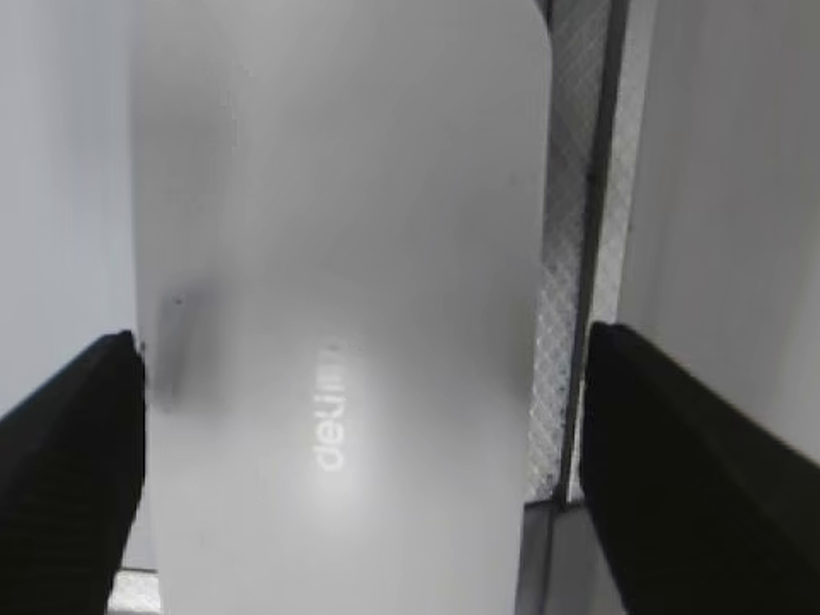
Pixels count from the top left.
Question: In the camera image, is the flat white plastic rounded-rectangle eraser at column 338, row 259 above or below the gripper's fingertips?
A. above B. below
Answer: A

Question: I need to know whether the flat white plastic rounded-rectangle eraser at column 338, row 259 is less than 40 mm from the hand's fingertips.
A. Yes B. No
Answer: A

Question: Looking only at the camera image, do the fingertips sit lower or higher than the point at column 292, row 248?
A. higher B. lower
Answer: B

